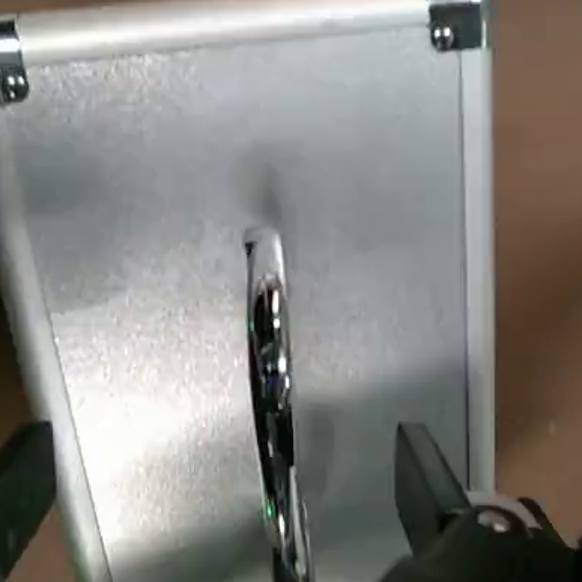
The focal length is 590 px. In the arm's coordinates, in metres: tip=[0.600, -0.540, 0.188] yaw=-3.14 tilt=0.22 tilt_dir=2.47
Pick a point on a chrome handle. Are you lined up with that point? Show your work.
Chrome handle: pixel (271, 391)
Going straight down, the gripper lands at: (218, 378)
Offset right in the image ≈ 0.013 m
Offset up in the image ≈ 0.008 m (as if seen from straight overhead; perspective puts the point's pixel below the landing spot)
Image right, in the arm's axes = (cos(yaw), sin(yaw)) = (cos(-3.14), sin(-3.14)) = (-1.000, -0.002)
Image up, in the arm's axes = (-sin(yaw), cos(yaw)) = (0.002, -1.000)
Move = offset right · image right + offset up · image up = 0.013 · (-1.000, -0.002) + 0.008 · (0.002, -1.000) = (-0.013, -0.008) m
Goal = tip + move = (0.600, -0.540) + (-0.013, -0.008) = (0.587, -0.548) m
Distance to move = √((-0.013)² + (-0.008)²) = 0.015 m
Lined up (within 0.02 m)? 0.015 < 0.02, so yes
